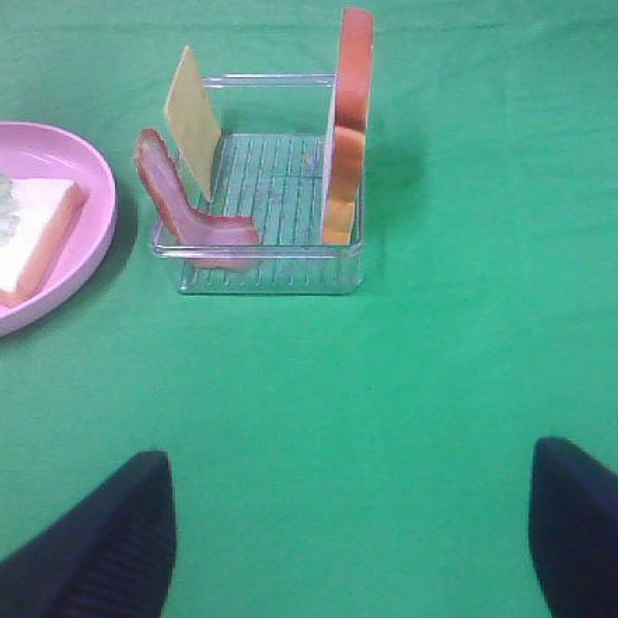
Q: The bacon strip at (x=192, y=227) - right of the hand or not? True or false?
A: False
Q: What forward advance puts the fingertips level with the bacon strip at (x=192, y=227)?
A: Around 35.9 cm
